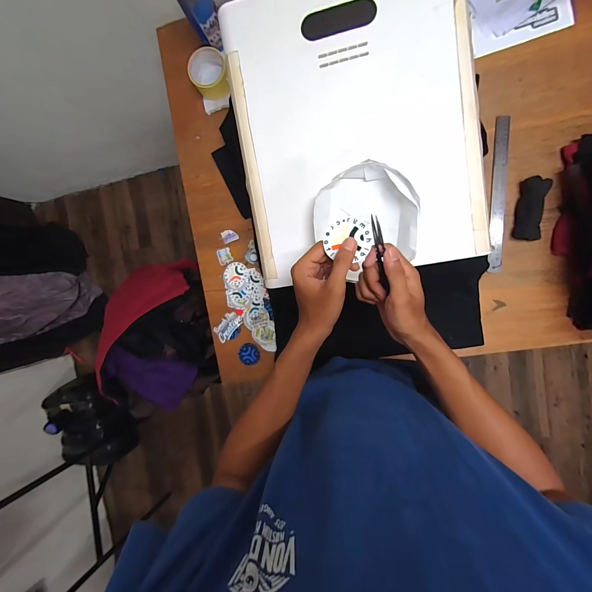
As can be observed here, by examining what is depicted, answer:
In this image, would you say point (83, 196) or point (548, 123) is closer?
point (548, 123)

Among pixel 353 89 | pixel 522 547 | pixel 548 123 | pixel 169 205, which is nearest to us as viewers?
pixel 522 547

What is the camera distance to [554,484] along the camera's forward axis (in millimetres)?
323

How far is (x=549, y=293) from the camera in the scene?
618 mm

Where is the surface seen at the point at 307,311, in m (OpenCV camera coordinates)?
(0.015, 0.019, 0.364)

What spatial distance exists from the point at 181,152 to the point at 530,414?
1.872 meters

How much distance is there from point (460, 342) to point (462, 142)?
414 mm

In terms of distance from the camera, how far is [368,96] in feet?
1.613

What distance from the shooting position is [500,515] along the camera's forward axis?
0.239 m

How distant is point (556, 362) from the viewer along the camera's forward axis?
1.361 meters

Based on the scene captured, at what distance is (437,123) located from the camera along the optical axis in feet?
1.552

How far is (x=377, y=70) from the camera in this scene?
47.7cm

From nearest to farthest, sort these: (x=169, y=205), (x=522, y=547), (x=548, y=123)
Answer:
(x=522, y=547) < (x=548, y=123) < (x=169, y=205)

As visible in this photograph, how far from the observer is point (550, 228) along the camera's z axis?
0.607 metres

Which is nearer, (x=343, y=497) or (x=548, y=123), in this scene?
(x=343, y=497)

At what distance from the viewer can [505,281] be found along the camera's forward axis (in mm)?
633

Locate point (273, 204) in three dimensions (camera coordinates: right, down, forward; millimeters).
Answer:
(-41, -170, 527)

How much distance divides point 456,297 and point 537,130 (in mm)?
375

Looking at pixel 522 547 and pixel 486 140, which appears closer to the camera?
pixel 522 547

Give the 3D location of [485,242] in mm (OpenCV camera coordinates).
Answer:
(319, -90, 475)

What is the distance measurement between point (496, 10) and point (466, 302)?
595 millimetres

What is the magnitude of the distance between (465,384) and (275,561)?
28.2 cm

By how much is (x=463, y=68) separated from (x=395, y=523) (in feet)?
2.022
